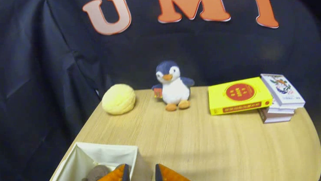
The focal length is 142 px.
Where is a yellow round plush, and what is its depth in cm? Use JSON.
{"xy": [118, 99], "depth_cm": 64.0}
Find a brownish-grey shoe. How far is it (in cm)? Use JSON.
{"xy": [95, 174], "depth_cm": 36.8}
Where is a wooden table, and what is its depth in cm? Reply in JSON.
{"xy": [226, 155], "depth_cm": 37.0}
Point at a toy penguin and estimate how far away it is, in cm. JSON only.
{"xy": [173, 85], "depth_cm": 58.6}
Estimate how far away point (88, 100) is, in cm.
112.4
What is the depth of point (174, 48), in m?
0.68
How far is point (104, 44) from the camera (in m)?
0.83
